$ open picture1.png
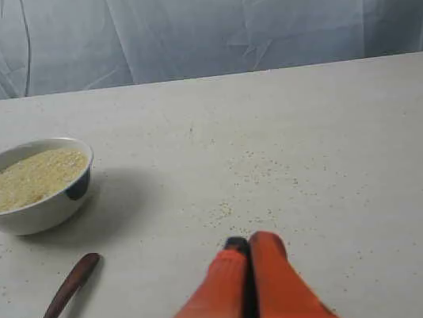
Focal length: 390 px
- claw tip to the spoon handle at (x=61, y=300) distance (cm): 25.6
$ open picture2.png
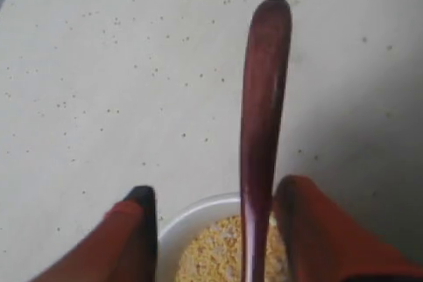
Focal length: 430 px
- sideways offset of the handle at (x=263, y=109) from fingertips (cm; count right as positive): 1.3
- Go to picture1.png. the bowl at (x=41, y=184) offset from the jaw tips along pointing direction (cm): 25.7
